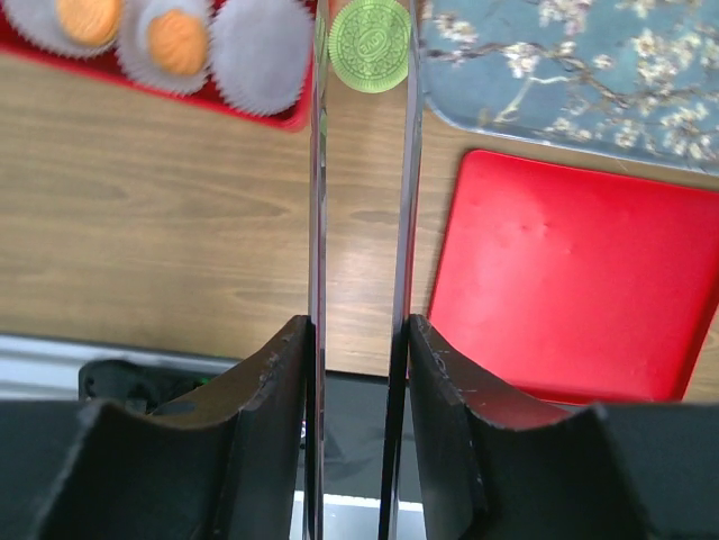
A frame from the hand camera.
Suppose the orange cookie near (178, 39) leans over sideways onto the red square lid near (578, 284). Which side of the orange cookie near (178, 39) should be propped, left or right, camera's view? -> right
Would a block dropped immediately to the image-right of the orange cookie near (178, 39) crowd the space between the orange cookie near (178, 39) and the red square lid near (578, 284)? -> yes
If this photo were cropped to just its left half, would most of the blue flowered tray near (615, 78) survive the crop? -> no
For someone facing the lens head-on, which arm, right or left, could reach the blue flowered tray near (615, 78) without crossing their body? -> left
